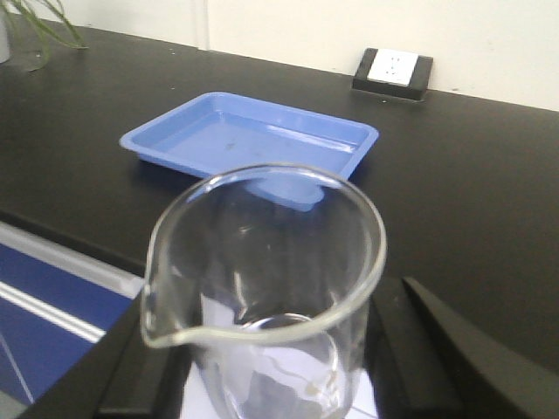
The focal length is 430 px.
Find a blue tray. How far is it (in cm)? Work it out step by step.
Pixel: (218, 133)
Endpoints: (125, 134), (377, 136)
Size in the image = √((377 − 125)² + (136 − 134)²) = 252 px
True size ≈ 38.3 cm
Distance = focal length × true size ÷ size in the image = 430 × 38.3 ÷ 252 = 65.4 cm
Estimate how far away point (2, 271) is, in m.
0.696
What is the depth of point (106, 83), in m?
0.904
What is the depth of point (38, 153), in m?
0.648
